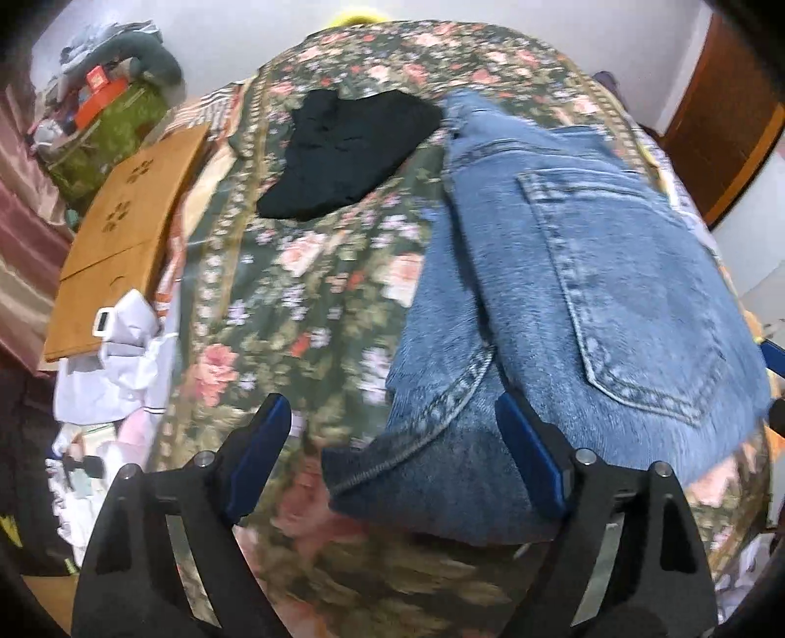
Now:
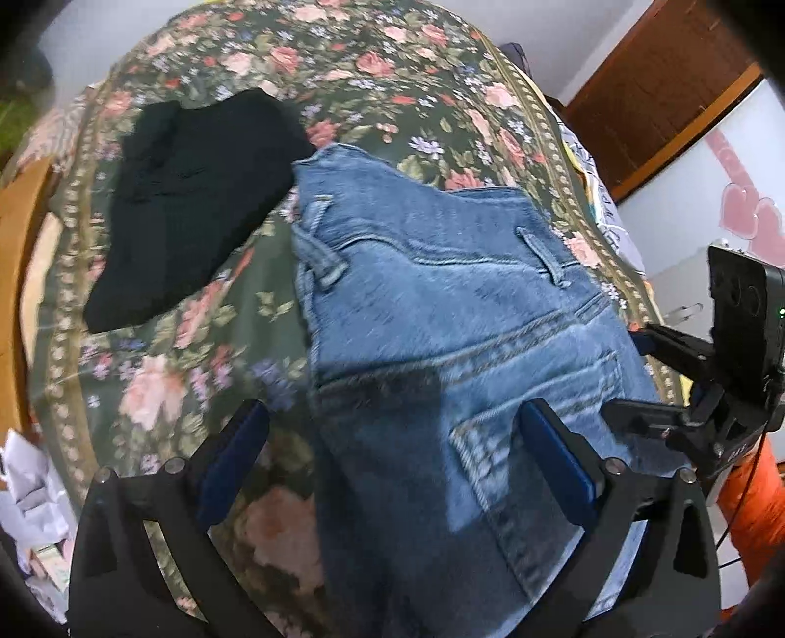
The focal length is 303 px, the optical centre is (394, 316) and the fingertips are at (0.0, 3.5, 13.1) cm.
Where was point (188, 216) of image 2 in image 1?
[351, 159]
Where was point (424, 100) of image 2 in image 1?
[520, 96]
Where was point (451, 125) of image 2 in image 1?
[540, 112]
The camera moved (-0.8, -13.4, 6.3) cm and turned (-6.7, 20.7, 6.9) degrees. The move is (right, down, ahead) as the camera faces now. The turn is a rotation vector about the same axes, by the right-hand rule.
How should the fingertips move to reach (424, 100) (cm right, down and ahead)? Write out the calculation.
Same point in image 1: (520, 96)
Lens distortion: too large to triangulate
Depth by eye ≈ 23.0 cm
Right of the camera ≈ 2.8 cm
Down from the camera ≈ -20.1 cm
From the fingertips = (right, down, depth) − fingertips = (2.8, -20.1, 23.0) − (0.0, 3.5, 13.1) = (2.8, -23.6, 9.9) cm
Between the fingers? no
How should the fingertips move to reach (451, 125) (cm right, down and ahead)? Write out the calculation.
Same point in image 1: (540, 112)
Lens distortion: too large to triangulate
Depth by eye ≈ 23.4 cm
Right of the camera ≈ 5.2 cm
Down from the camera ≈ -17.5 cm
From the fingertips = (right, down, depth) − fingertips = (5.2, -17.5, 23.4) − (0.0, 3.5, 13.1) = (5.2, -21.0, 10.3) cm
Between the fingers? no
